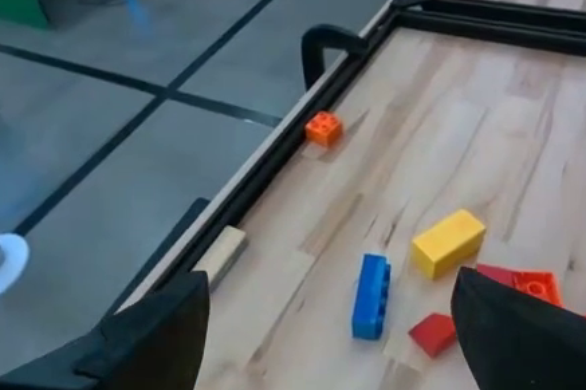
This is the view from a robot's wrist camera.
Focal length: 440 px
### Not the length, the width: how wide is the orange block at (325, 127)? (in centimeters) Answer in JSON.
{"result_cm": 3.8}

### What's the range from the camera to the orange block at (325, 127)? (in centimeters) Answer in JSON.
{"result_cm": 50.7}

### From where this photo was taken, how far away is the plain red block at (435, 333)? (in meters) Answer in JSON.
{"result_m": 0.347}

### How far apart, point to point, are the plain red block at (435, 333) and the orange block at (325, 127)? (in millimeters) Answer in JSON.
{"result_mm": 264}

